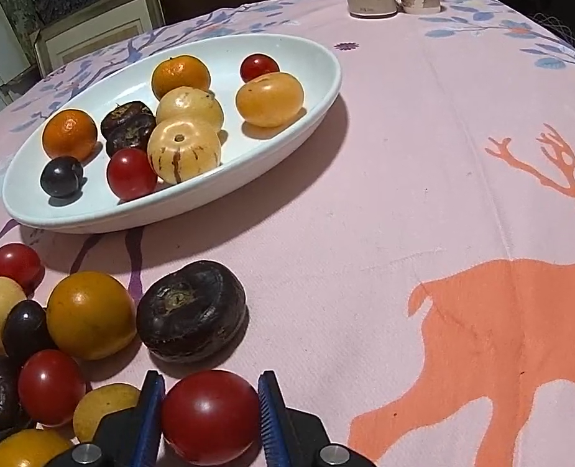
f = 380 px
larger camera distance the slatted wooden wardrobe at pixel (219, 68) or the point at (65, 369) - Not in frame
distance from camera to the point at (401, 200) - 18.3 centimeters
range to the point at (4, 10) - 113.9 centimeters
